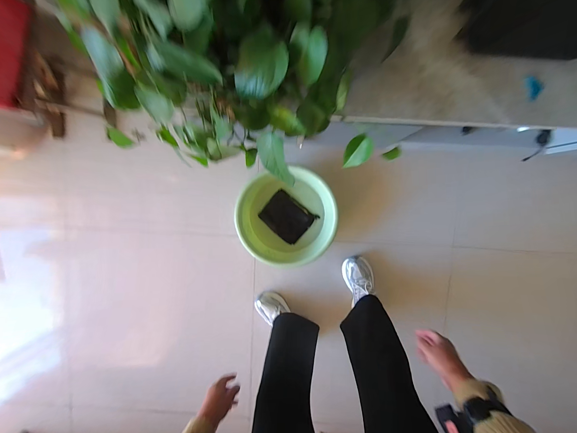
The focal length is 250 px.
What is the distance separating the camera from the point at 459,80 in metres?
0.53

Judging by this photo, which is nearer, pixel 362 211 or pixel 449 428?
pixel 449 428

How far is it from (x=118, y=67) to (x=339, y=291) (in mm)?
973

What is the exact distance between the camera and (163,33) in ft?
1.09

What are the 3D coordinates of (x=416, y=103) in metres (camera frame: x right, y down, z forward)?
(0.273, -0.240, 0.541)

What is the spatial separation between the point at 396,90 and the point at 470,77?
0.15 meters

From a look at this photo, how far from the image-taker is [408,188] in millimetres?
1003

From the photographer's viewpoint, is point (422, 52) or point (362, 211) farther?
point (362, 211)

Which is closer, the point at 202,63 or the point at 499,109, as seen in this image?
the point at 202,63

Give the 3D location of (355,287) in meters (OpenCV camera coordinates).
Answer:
(0.255, 0.269, 0.961)

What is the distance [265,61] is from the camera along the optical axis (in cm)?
31.1

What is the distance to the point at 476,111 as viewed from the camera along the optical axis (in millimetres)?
533

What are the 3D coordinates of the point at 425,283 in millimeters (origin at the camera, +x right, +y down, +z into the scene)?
(564, 278, 1049)

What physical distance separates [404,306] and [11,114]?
5.132 feet

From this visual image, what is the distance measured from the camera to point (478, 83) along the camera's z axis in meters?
0.52

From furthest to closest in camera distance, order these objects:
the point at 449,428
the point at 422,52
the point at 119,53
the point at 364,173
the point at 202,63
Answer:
the point at 364,173 → the point at 422,52 → the point at 449,428 → the point at 119,53 → the point at 202,63

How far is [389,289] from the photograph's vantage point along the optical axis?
3.466 ft

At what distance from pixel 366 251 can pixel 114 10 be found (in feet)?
3.30

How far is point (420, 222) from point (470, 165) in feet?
0.89

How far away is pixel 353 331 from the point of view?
2.799 ft

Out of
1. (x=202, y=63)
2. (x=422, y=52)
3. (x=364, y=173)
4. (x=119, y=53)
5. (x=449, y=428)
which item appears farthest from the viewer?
(x=364, y=173)

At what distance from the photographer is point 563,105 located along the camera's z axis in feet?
1.75

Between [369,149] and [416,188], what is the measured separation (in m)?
0.76
